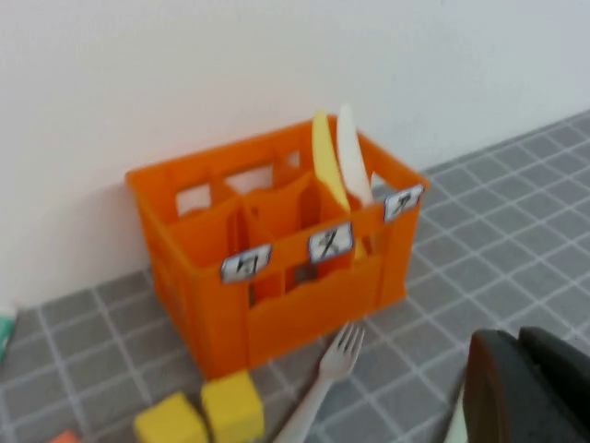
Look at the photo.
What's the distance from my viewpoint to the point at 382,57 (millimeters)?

561 millimeters

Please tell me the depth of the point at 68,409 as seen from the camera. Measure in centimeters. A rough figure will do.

45 centimeters

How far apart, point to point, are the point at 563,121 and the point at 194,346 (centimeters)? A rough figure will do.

61 centimeters

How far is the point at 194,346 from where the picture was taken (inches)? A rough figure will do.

18 inches

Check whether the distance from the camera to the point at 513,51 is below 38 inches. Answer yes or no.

Yes

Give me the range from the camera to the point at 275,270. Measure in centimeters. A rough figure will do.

41 centimeters

